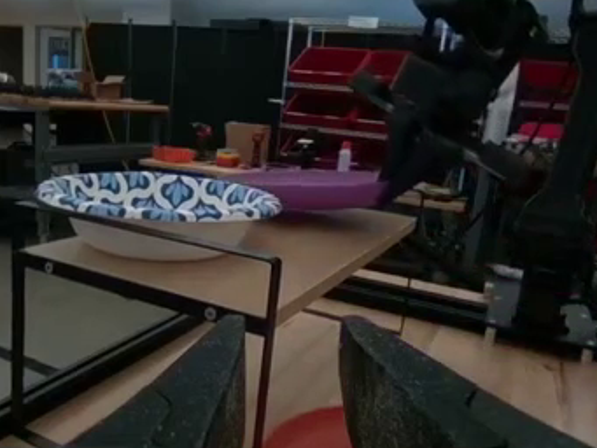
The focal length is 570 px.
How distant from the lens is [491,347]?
0.701 metres

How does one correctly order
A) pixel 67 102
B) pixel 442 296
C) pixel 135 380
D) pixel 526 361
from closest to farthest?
1. pixel 135 380
2. pixel 526 361
3. pixel 442 296
4. pixel 67 102

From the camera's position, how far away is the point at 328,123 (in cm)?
386.4

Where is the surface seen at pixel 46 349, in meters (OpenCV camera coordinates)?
(-1.037, 0.515, 2.225)

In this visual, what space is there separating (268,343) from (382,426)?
23.6cm

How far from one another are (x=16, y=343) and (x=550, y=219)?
0.587 m

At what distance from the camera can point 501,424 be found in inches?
2.59

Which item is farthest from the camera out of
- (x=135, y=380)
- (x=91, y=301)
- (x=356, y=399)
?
(x=91, y=301)

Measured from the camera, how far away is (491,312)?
0.749m

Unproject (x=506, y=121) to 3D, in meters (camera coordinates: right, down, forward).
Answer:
(0.901, -0.443, 2.578)

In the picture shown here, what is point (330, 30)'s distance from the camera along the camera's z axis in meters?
3.997

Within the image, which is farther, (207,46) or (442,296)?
(207,46)

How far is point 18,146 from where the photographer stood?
3.594 metres

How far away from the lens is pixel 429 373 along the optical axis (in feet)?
0.264

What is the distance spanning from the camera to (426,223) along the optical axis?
2.849 metres

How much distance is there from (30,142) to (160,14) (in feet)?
5.656

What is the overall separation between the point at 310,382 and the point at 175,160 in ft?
9.665

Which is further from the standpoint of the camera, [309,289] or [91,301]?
[91,301]

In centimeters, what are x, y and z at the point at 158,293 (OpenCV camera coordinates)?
(-8.5, 4.2, 33.6)

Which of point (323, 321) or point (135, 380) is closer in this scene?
point (135, 380)

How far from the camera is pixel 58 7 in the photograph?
4711 millimetres

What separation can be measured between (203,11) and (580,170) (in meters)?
4.505
